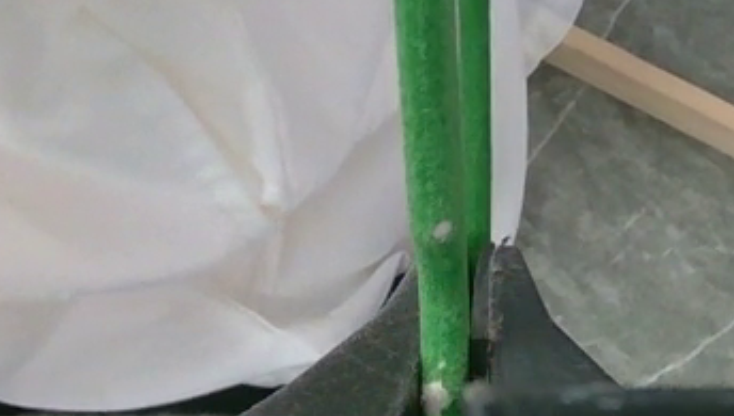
Measured in 3D, the distance from the surface at (82, 107) to the surface at (728, 374) is 37.9 cm.
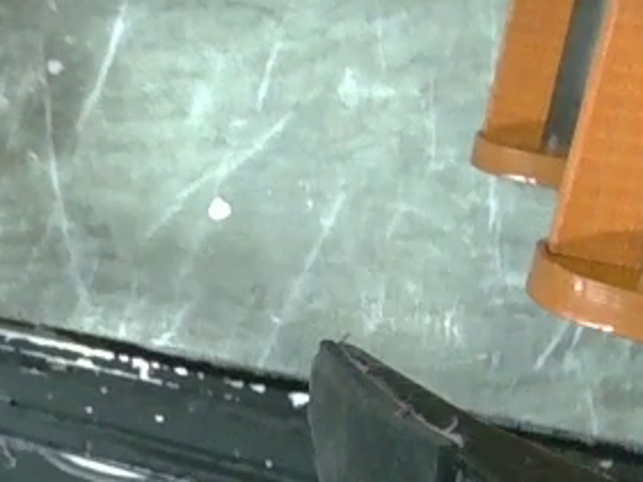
Measured in 3D, the distance from the surface at (37, 94) to the surface at (161, 288) is 11.3 cm.
